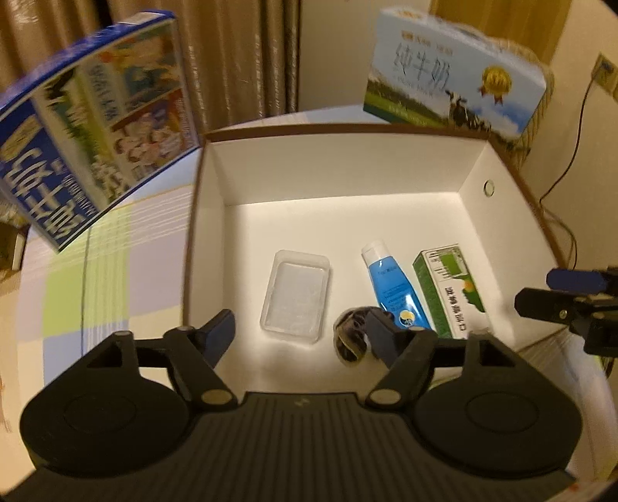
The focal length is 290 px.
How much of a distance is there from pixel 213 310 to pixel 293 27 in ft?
3.978

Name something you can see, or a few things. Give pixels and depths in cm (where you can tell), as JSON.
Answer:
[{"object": "green-and-white carton", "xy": [450, 290], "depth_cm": 27.4}, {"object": "pale blue milk box", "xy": [452, 97], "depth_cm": 36.0}, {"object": "clear plastic case", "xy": [296, 295]}, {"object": "dark blue milk box", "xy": [89, 155], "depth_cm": 27.1}, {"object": "checked cloth", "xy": [116, 278], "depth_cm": 29.9}, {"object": "blue tube", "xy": [394, 286], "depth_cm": 29.0}]

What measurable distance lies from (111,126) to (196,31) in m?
0.993

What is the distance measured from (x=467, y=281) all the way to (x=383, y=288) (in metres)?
0.099

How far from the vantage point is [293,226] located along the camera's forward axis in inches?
13.64

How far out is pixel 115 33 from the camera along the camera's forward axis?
0.658 feet

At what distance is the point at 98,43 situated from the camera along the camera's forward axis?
0.622 ft

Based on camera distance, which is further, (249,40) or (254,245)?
(249,40)

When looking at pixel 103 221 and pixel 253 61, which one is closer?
pixel 103 221

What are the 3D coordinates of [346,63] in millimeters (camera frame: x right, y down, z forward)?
(140, -574, 771)

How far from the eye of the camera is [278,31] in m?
0.946

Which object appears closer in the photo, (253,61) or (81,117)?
(81,117)

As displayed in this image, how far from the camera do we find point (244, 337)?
0.276 meters

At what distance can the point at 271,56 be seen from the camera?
1050 mm

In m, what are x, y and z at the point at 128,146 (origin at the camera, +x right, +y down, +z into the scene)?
(-0.228, -0.130, 0.313)

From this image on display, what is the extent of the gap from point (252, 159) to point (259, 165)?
12mm

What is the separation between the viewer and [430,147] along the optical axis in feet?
1.000

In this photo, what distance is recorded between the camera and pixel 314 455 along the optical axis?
0.143 feet
